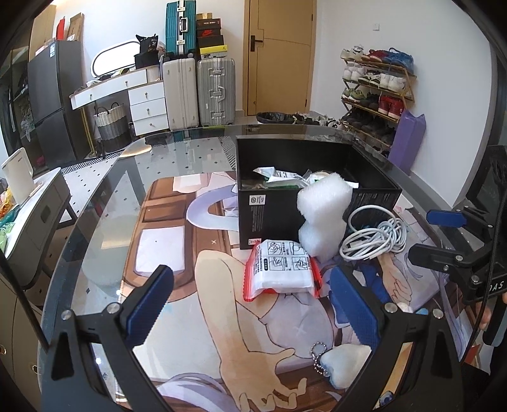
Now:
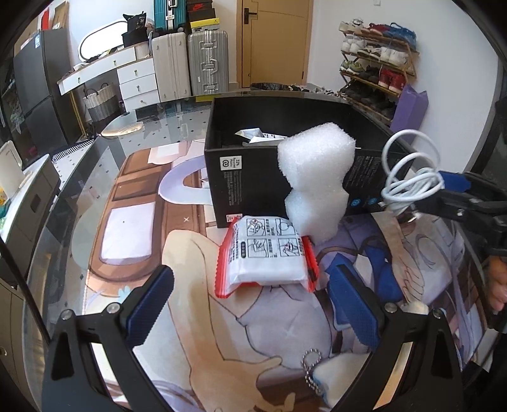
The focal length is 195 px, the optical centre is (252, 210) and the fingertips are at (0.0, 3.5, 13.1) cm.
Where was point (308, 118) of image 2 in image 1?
[315, 156]
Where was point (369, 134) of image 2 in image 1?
[366, 171]
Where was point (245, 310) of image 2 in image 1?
[265, 312]
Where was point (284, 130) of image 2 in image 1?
[294, 168]
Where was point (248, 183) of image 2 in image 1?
[268, 214]
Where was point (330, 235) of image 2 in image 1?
[331, 255]
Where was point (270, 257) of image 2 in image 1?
[286, 270]
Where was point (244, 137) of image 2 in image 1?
[261, 174]
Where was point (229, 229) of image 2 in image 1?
[253, 249]
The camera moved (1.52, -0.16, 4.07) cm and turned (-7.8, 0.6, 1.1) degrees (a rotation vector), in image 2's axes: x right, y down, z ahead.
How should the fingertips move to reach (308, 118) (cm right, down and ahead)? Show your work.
In image 1: (315, 156)
Lens distortion: too large to triangulate
Estimated depth: about 20.8 cm
Right of the camera: about 6.7 cm
Down from the camera: about -11.0 cm
From the fingertips = (right, down, depth) - fingertips = (6.7, -11.0, 20.8) - (0.0, 3.5, 13.1) = (6.7, -14.5, 7.7) cm
Between the fingers? no
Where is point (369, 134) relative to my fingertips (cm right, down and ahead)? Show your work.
In image 1: (366, 171)
Lens distortion: too large to triangulate
Estimated depth: about 18.0 cm
Right of the camera: about 13.2 cm
Down from the camera: about -8.6 cm
From the fingertips = (right, down, depth) - fingertips = (13.2, -8.6, 18.0) - (0.0, 3.5, 13.1) = (13.2, -12.1, 4.9) cm
Between the fingers? no
